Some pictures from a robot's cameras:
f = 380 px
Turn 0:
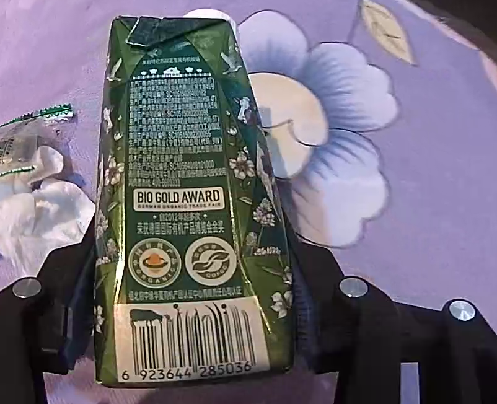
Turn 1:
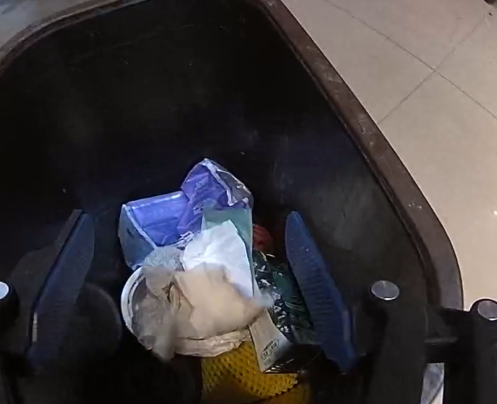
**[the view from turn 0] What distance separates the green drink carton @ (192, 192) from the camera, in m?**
Roughly 0.103 meters.

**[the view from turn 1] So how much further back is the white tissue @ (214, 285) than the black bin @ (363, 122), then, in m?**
Roughly 0.165 meters.

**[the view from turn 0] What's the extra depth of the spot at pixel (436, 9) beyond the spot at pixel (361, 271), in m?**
Roughly 0.779 meters.

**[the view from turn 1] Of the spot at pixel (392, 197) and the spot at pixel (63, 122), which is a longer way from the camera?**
The spot at pixel (63, 122).

